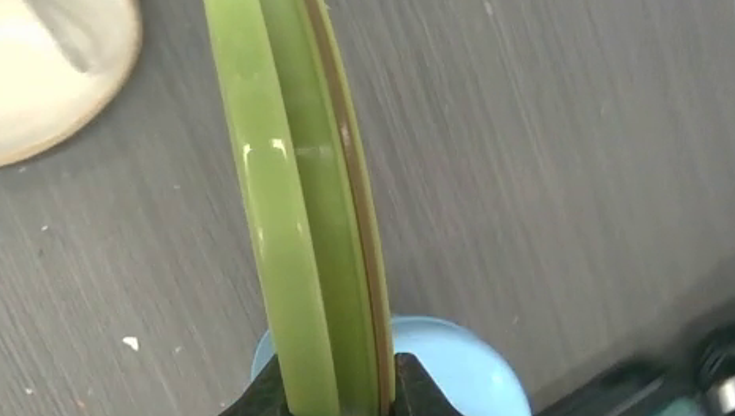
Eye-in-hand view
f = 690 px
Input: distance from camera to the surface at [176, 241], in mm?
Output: It's roughly 416 millimeters from the lens.
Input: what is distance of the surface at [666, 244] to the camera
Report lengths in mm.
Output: Maybe 526 millimeters.
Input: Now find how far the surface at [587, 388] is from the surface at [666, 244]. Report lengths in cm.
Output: Looks like 12.8 centimeters.
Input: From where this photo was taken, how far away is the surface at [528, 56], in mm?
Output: 493 millimeters or so.
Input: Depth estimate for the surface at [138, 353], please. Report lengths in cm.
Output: The depth is 40.6 centimeters.
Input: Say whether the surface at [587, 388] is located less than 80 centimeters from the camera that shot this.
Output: Yes
